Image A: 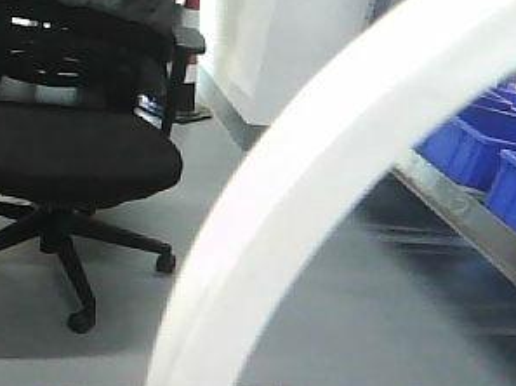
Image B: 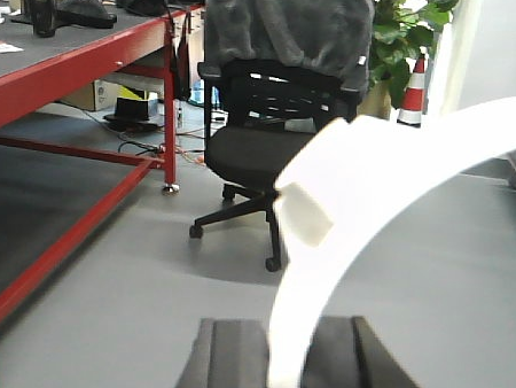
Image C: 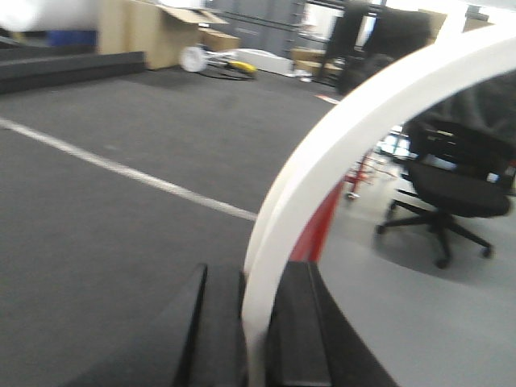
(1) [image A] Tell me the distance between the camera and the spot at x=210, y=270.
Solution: 0.3 feet
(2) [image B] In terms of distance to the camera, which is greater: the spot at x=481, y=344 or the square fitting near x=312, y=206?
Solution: The spot at x=481, y=344
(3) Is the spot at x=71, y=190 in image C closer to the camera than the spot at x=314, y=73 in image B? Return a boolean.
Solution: True
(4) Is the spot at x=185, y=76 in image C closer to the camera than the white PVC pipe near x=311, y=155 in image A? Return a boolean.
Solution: False
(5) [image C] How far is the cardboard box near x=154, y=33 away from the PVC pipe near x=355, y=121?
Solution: 5.2 feet
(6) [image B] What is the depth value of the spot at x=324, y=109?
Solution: 7.4 feet
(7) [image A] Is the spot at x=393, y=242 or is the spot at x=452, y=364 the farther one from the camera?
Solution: The spot at x=393, y=242
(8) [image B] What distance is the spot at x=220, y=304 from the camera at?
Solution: 6.1 feet
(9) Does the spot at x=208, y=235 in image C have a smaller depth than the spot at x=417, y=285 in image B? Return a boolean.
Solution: True
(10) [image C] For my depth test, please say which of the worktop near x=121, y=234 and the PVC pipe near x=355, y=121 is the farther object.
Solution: The worktop
